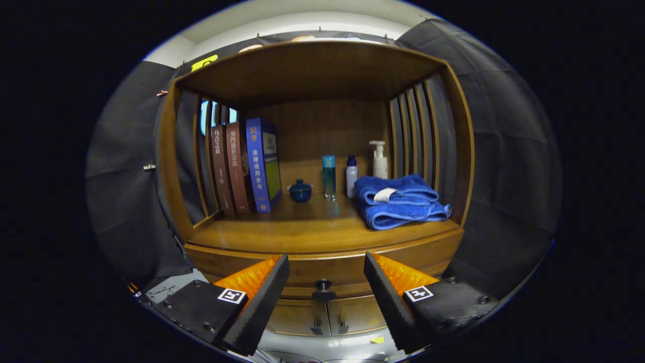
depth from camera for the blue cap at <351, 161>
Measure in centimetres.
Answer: 45.2
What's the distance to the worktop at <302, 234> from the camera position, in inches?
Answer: 10.9
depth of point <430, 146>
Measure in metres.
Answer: 0.340
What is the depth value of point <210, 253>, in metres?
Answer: 0.203
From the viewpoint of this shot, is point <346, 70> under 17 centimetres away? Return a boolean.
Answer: False
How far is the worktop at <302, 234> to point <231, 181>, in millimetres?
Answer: 245
